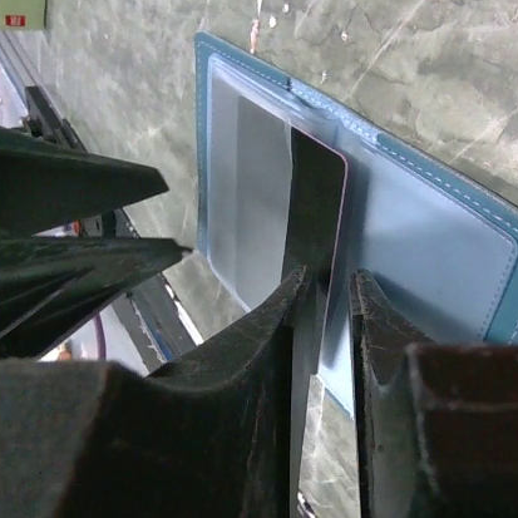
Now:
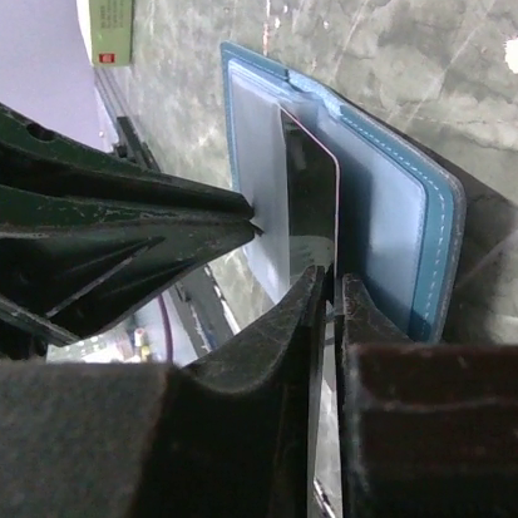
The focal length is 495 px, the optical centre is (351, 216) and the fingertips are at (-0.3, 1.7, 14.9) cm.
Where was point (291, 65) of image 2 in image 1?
[291, 72]
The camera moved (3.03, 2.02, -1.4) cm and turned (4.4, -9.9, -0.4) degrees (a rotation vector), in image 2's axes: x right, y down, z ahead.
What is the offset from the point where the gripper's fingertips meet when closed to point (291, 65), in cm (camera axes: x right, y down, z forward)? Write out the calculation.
In image 1: (291, 72)
Lens distortion: small
Without the rotation = (291, 72) rotated by (-4.4, 9.9, 0.4) degrees = (378, 113)
Shift in x = 378 - 291 = 87 px
Pixels from centre = 378 - 351 = 27 px
Depth = (focal length * move right - pixels from centre * move ahead) / shift = (495 * 3.03 - 27 * (-1.4)) / 87 = (1499.85 - (-37.8)) / 87 = 1537.65 / 87 = 17.7 cm
Right of the camera = (x - centre x) * depth / focal length = (291 - 351) * 17.7 / 495 = -2.1 cm
Down from the camera = (y - centre y) * depth / focal length = (65 - 216) * 17.7 / 495 = -5.4 cm
Offset = (right, down, depth) - fingertips = (-2.1, -5.4, 17.7) - (-0.3, 1.7, 14.9) = (-1.8, -7.1, 2.8) cm
Between the fingers? no
